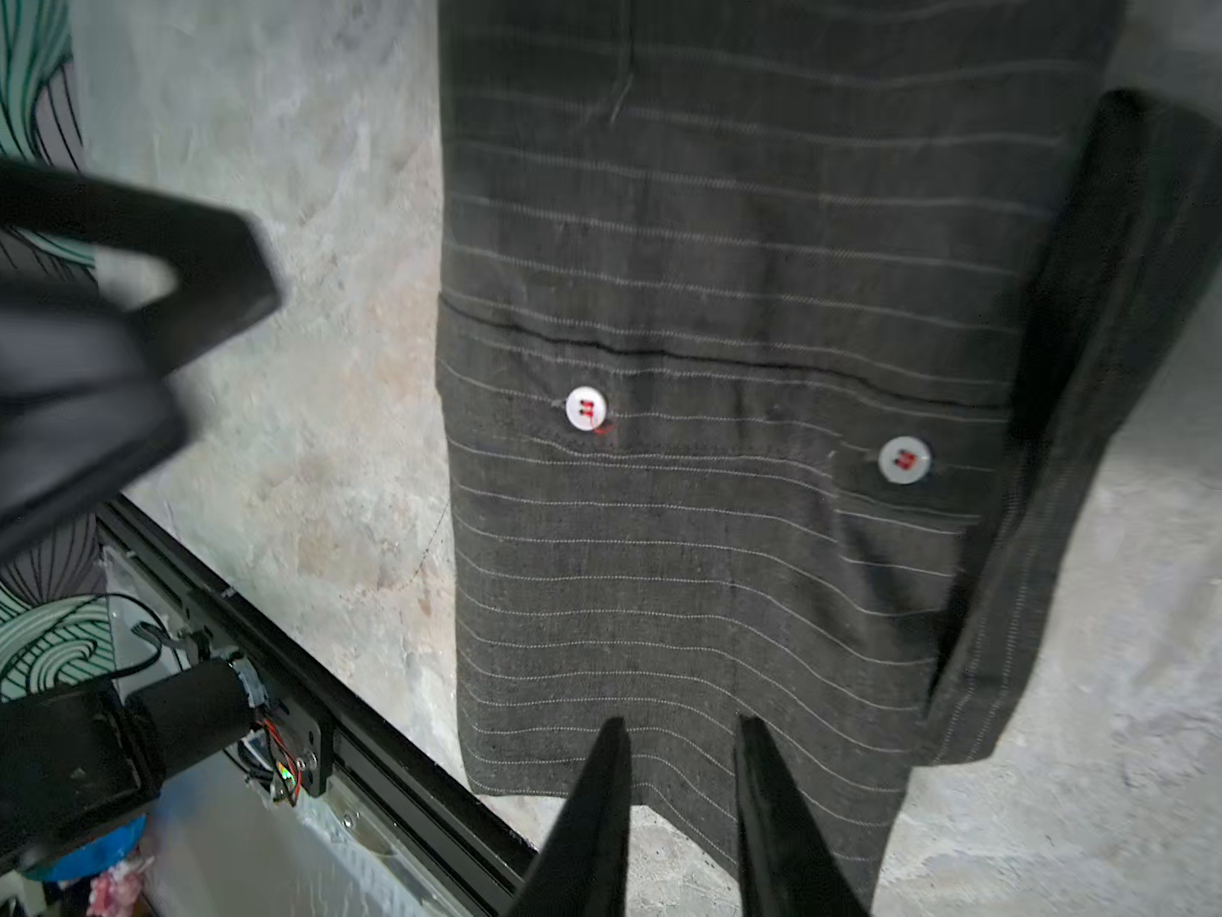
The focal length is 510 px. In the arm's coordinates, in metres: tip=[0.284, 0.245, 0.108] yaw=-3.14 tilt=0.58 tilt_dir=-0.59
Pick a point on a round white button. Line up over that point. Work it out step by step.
Round white button: at (906, 453)
Where the gripper would land: (787, 589)
Gap right in the image ≈ 0.031 m
Gap up in the image ≈ 0.043 m
Image right, in the arm's axes = (cos(yaw), sin(yaw)) = (cos(-3.14), sin(-3.14)) = (-1.000, -0.002)
Image up, in the arm's axes = (-sin(yaw), cos(yaw)) = (0.002, -1.000)
Move = gap right × image right + gap up × image up = 0.031 × (-1.000, -0.002) + 0.043 × (0.002, -1.000) = (-0.031, -0.043) m
Goal = tip + move = (0.284, 0.245) + (-0.031, -0.043) = (0.253, 0.202) m
Distance to move = √((-0.031)² + (-0.043)²) = 0.053 m
Lined up before the move (within 0.02 m)? 0.053 ≥ 0.02, so no
